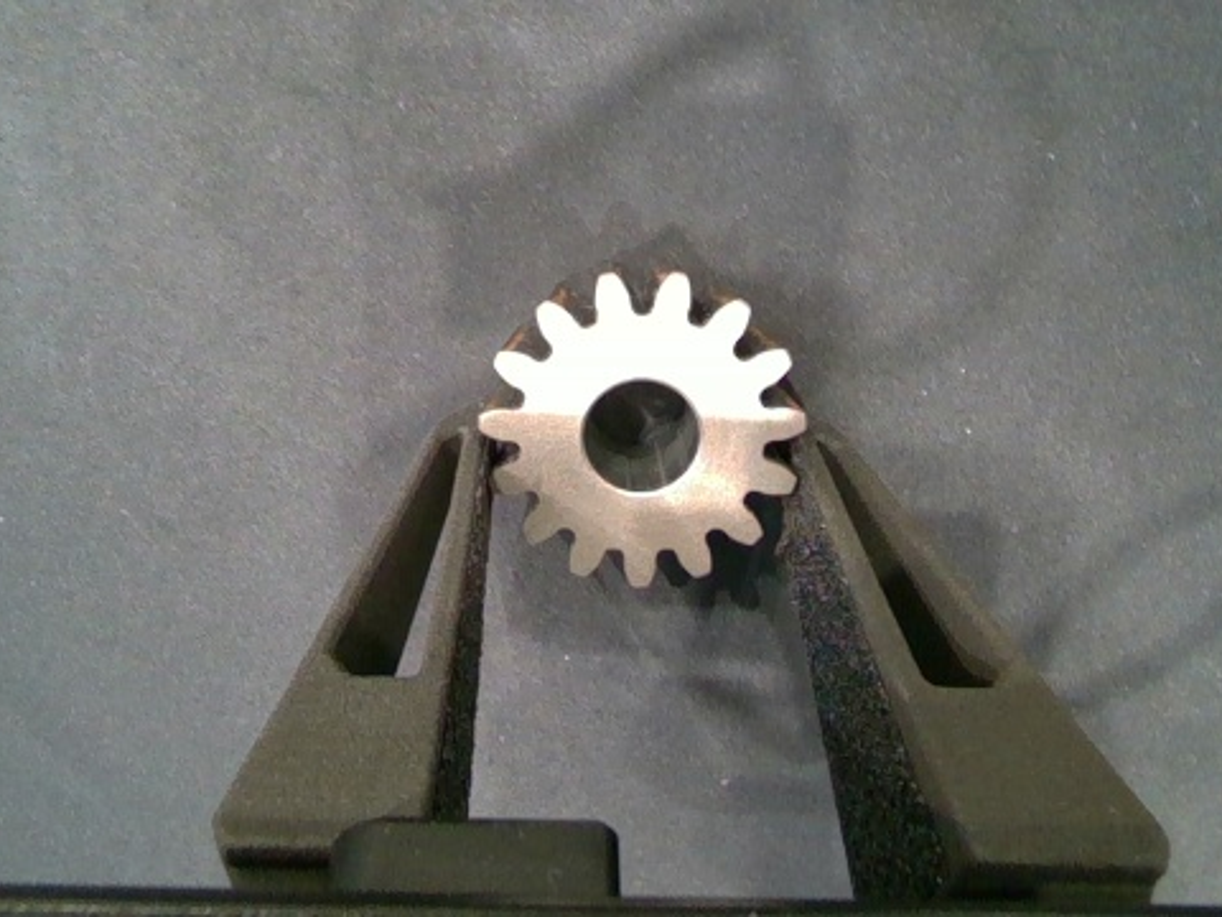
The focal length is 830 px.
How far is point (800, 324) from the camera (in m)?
0.124
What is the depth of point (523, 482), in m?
0.112
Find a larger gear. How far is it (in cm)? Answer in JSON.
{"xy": [640, 429], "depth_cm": 12.5}
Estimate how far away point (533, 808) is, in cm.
15.2
